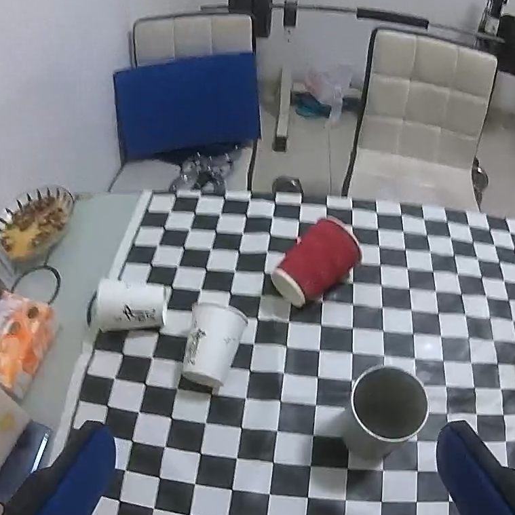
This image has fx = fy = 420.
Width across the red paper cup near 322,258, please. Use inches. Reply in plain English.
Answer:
The span of the red paper cup near 322,258 from edge to edge is 3 inches.
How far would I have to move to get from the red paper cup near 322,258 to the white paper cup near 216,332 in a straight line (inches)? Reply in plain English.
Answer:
The Euclidean distance from the red paper cup near 322,258 to the white paper cup near 216,332 measures 7 inches.
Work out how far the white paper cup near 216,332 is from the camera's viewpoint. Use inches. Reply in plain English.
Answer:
The range from the camera to the white paper cup near 216,332 is 20 inches.
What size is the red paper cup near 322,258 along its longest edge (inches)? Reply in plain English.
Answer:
A ruler laid along the red paper cup near 322,258 would read about 5 inches.
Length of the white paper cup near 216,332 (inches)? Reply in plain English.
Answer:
The estimated length of the white paper cup near 216,332 is 4 inches.
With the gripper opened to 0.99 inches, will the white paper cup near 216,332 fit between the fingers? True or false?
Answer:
False.
